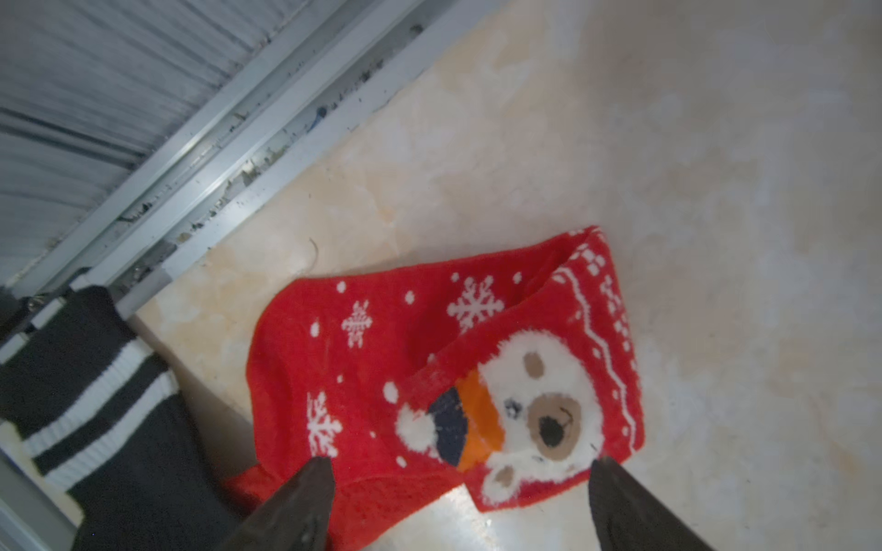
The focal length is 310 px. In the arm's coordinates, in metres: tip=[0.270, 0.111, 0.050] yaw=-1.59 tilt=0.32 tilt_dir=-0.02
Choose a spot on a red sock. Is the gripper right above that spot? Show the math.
Red sock: at (429, 380)
Going straight down, the gripper lands at: (451, 452)
Error right in the image: about -0.007 m
Error up in the image: about 0.021 m
Image right, in the arm's axes = (cos(yaw), sin(yaw)) = (cos(-1.59), sin(-1.59)) = (-0.019, -1.000)
Image up, in the arm's axes = (-sin(yaw), cos(yaw)) = (1.000, -0.019)
Move = error right * image right + error up * image up = -0.007 * (-0.019, -1.000) + 0.021 * (1.000, -0.019) = (0.021, 0.007) m
Target = tip + move = (0.270, 0.111) + (0.021, 0.007) = (0.291, 0.118) m
Length of the move = sqrt(0.021^2 + 0.007^2) = 0.022 m
Lined up (within 0.02 m)? 0.022 >= 0.02, so no
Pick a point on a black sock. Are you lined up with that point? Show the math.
Black sock: at (95, 405)
Going straight down, the gripper lands at: (451, 452)
Error right in the image: about -0.157 m
Error up in the image: about -0.002 m
Image right, in the arm's axes = (cos(yaw), sin(yaw)) = (cos(-1.59), sin(-1.59)) = (-0.019, -1.000)
Image up, in the arm's axes = (-sin(yaw), cos(yaw)) = (1.000, -0.019)
Move = error right * image right + error up * image up = -0.157 * (-0.019, -1.000) + (-0.002) * (1.000, -0.019) = (0.001, 0.157) m
Target = tip + move = (0.270, 0.111) + (0.001, 0.157) = (0.271, 0.268) m
Length of the move = sqrt(0.001^2 + 0.157^2) = 0.157 m
Lined up (within 0.02 m)? 0.157 >= 0.02, so no
